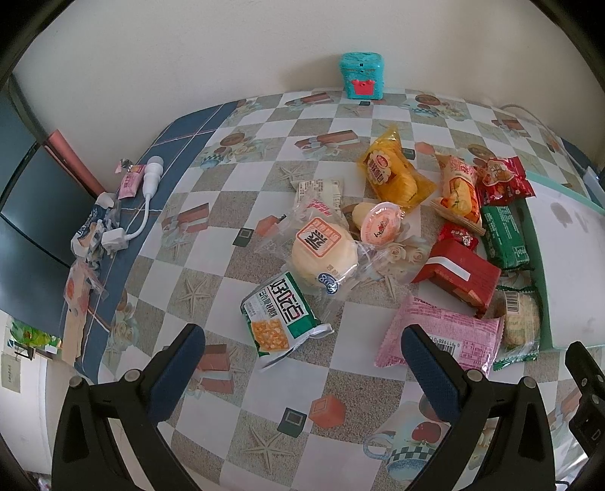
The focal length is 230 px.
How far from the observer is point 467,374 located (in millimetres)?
60

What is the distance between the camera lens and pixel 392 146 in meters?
0.218

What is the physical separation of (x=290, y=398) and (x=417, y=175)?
0.787ft

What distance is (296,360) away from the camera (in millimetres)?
188

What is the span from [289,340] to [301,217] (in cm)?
12.0

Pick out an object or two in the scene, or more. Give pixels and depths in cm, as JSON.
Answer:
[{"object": "green-and-white cracker pack", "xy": [281, 315], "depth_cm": 18.2}, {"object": "pink pack", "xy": [442, 334], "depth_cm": 13.7}, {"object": "yellow bag", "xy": [395, 170], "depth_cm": 20.0}, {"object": "red box", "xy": [459, 274], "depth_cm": 16.3}, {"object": "teal toy tin", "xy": [363, 75], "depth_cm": 30.4}]

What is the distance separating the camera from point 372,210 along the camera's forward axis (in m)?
0.190

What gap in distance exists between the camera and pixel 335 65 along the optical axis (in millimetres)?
356

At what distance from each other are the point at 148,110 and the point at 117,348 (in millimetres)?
730

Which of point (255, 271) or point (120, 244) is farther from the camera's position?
point (120, 244)

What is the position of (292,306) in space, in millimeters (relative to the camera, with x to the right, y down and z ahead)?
(-8, 37, 185)

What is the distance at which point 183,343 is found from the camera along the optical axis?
81mm

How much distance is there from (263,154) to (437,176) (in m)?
0.252

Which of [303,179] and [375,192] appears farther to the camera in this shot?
[303,179]

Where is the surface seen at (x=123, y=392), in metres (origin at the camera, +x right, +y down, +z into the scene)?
(-0.058, 0.044, 0.050)

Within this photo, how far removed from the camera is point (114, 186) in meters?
0.970

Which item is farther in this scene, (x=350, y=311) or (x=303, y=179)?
(x=303, y=179)

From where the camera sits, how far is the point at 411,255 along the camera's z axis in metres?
0.207
